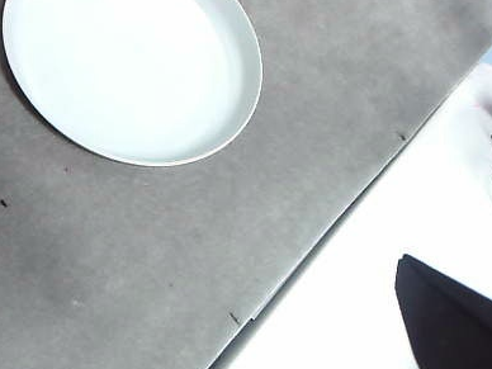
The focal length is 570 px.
1. With a tolerance of 2 cm, is the gripper pointed at the white plate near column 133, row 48? (Y/N)
N
